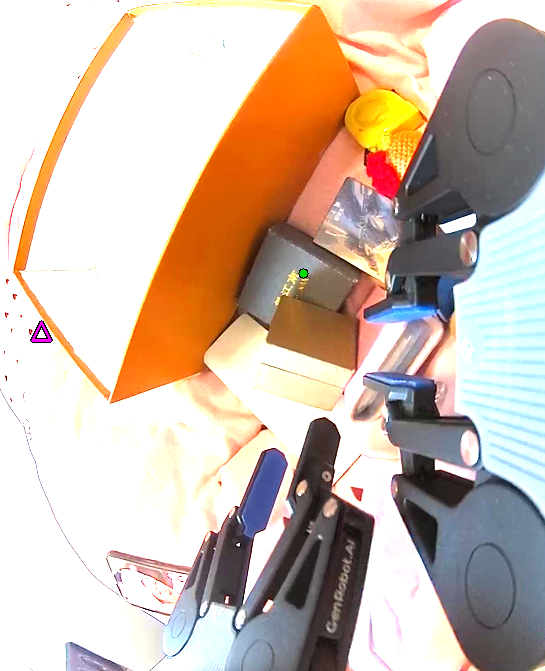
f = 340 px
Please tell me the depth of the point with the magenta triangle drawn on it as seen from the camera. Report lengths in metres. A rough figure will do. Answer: The point with the magenta triangle drawn on it is at a depth of 0.39m.
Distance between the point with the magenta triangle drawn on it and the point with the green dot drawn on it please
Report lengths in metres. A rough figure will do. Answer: The segment joining the point with the magenta triangle drawn on it and the point with the green dot drawn on it has a length of 0.37m.
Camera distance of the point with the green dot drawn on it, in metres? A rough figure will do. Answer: The point with the green dot drawn on it lies at roughly 0.25m from the camera.
